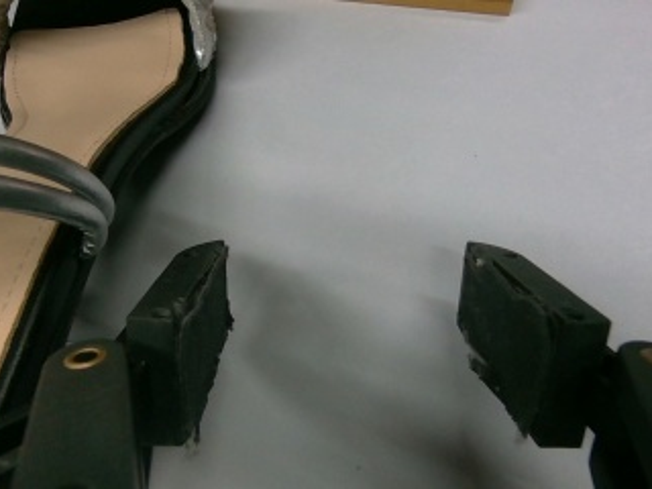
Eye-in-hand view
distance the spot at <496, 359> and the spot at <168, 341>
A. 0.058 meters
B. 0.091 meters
A
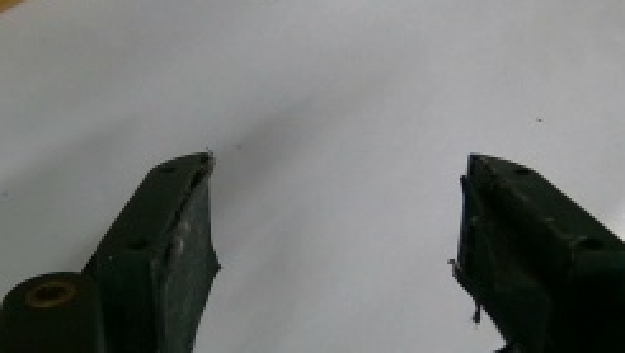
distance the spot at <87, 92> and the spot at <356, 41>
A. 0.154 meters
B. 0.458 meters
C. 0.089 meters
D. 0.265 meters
C
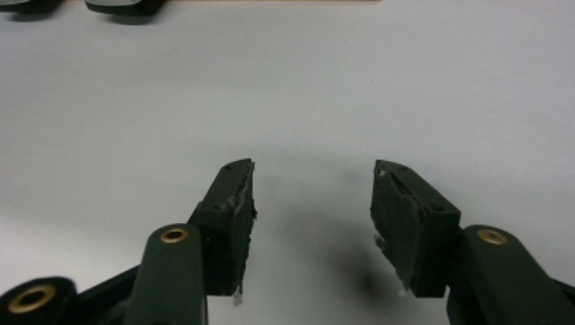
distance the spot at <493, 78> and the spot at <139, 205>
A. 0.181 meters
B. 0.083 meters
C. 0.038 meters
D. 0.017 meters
A
